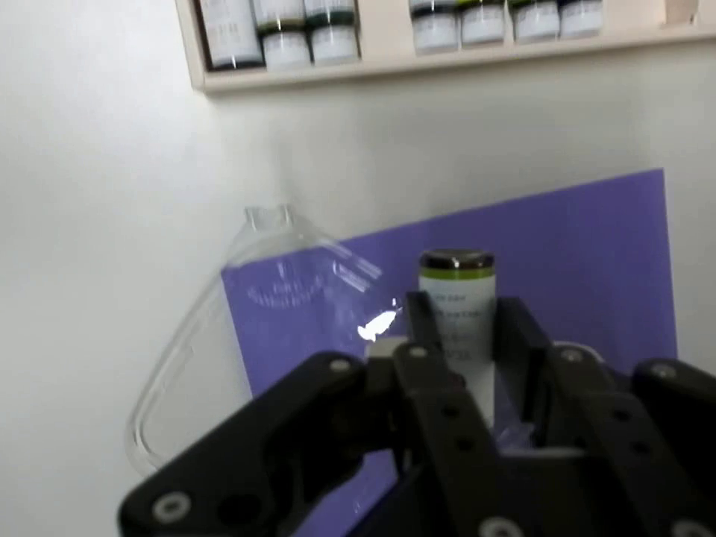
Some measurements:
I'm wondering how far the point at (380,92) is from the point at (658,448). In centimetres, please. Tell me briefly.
Straight line: 23.7 cm.
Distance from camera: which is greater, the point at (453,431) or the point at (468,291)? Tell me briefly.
The point at (468,291) is further.
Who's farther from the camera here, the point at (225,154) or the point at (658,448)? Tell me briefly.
I'd go with the point at (225,154).
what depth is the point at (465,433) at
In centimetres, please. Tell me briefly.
9.2 cm or so.
